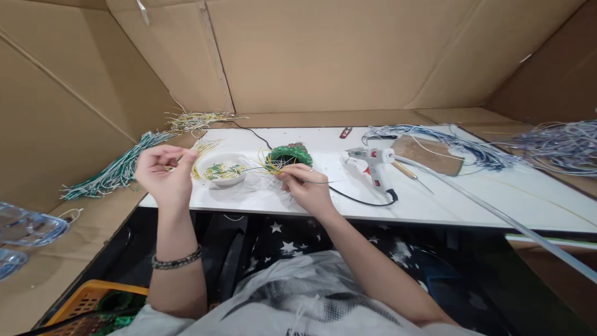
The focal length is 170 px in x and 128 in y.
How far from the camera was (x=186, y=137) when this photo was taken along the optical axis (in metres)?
0.52

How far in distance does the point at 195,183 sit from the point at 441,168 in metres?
0.55

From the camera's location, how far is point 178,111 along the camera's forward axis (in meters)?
0.66

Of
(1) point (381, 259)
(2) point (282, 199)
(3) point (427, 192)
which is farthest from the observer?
(3) point (427, 192)

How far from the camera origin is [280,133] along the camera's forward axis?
0.57 m

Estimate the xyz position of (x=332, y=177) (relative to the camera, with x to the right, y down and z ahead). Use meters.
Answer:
(0.072, 0.026, 0.413)

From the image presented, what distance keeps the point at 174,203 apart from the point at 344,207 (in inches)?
11.20

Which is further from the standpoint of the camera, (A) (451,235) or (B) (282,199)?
(A) (451,235)

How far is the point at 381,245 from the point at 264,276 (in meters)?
0.29

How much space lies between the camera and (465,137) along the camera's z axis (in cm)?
55.7

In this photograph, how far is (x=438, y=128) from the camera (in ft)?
1.94

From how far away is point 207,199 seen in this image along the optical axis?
1.085ft

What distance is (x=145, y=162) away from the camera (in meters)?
0.19

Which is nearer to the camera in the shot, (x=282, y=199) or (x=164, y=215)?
(x=164, y=215)

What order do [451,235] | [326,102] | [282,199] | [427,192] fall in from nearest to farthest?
[282,199]
[427,192]
[326,102]
[451,235]

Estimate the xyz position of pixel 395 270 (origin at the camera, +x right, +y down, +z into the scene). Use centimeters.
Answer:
(13.0, 18.9, 28.7)

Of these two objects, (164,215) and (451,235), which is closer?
(164,215)

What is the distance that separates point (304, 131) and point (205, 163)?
13.99 inches

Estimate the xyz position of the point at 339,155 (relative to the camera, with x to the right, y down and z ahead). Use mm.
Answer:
(105, -47, 482)

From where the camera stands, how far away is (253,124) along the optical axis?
0.62m

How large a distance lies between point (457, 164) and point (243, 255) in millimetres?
629

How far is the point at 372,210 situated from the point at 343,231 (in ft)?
0.29

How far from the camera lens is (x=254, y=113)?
0.72 metres
